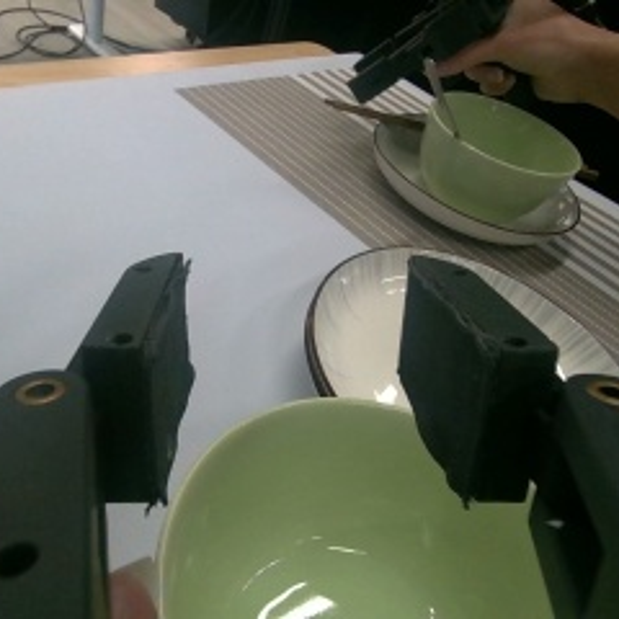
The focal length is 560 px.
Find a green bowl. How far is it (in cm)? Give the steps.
Position in the image: (499, 171)
Edge pixels: (426, 127), (555, 192)
Span in pixels = sqrt((555 - 426)^2 + (192 - 127)^2) = 144 px
Real span ≈ 10.4 cm
Distance = focal length * real span / span in pixels = 560 * 10.4 / 144 = 40.4 cm
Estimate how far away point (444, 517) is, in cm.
18.3
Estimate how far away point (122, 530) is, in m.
0.22
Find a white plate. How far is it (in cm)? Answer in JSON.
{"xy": [357, 308], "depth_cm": 31.8}
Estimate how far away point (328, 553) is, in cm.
18.7
